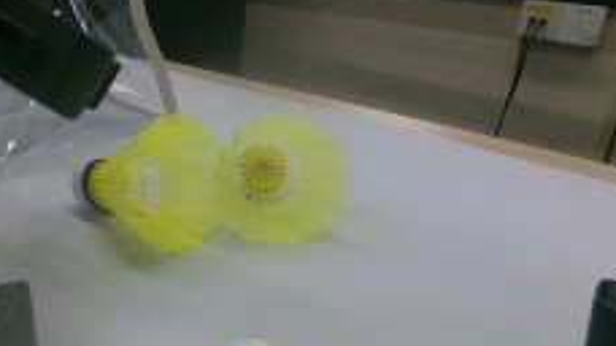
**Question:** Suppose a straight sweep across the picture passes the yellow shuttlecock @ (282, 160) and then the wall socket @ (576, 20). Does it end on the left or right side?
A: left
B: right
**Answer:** B

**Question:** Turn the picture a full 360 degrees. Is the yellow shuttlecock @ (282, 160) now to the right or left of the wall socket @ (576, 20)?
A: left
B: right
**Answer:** A

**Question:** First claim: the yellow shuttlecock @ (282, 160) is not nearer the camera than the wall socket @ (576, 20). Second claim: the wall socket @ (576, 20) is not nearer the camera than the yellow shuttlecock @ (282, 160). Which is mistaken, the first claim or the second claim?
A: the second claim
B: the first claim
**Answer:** B

